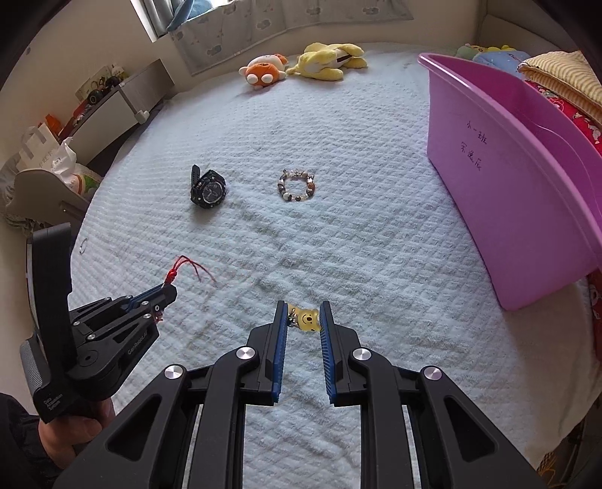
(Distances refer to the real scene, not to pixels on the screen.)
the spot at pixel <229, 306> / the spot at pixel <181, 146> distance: 0.502 m.
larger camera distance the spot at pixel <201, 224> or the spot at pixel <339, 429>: The spot at pixel <201, 224>.
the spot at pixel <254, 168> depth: 0.397 m.
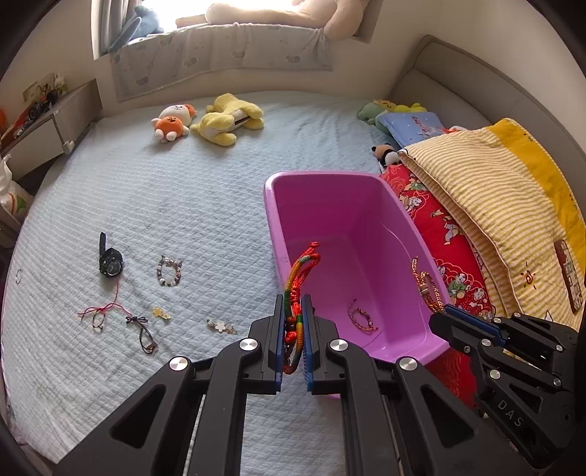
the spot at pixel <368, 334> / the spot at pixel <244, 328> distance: 0.256 m.
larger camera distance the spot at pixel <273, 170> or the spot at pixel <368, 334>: The spot at pixel <273, 170>.
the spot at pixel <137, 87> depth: 0.714 m.
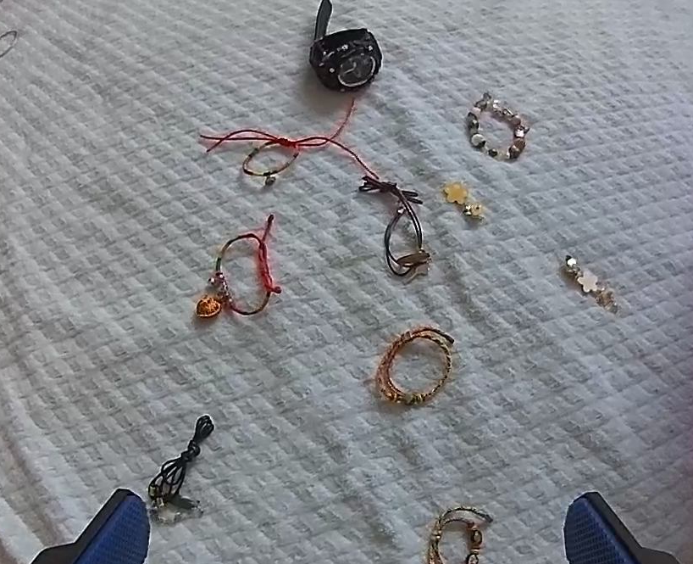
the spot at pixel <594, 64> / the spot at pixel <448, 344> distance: 0.382 m.
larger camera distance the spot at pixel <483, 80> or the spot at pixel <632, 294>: The spot at pixel <483, 80>.
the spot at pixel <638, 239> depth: 0.422 m.
